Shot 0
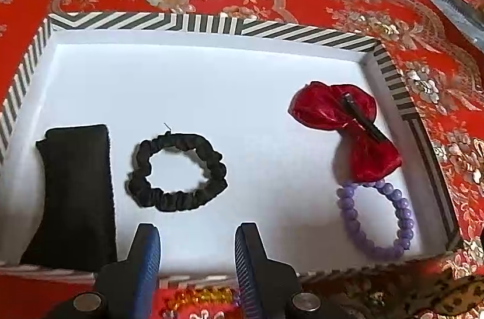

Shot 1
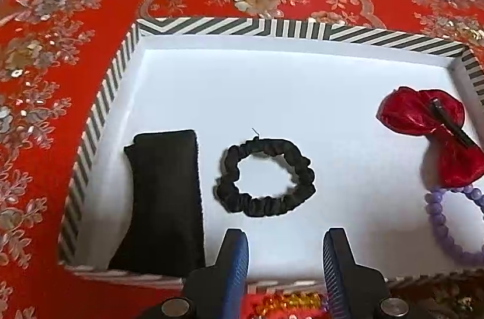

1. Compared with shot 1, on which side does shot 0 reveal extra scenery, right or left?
right
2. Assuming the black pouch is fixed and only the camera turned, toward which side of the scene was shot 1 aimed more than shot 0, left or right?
left
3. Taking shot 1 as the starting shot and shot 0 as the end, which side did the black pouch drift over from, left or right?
right
